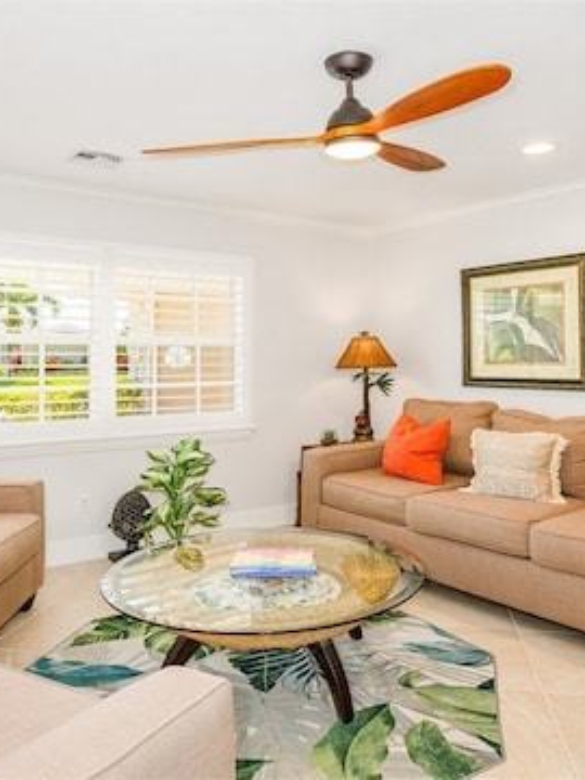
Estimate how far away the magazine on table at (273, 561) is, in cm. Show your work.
Edge pixels: (230, 562), (316, 562)
Physical span ≈ 32.2 cm
Span in pixels = 316 - 230 = 86 px
Focal length ≈ 680 px
Distance = focal length * physical span / span in pixels = 680 * 32.2 / 86 = 254.6 cm
